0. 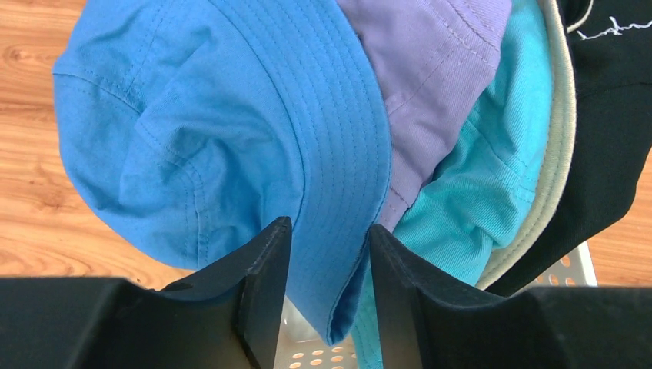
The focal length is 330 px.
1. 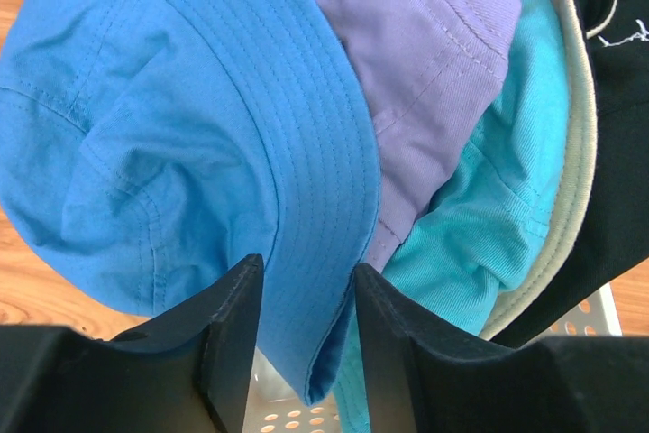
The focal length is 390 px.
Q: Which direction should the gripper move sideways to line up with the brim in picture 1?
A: right
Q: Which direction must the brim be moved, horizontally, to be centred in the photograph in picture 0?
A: left
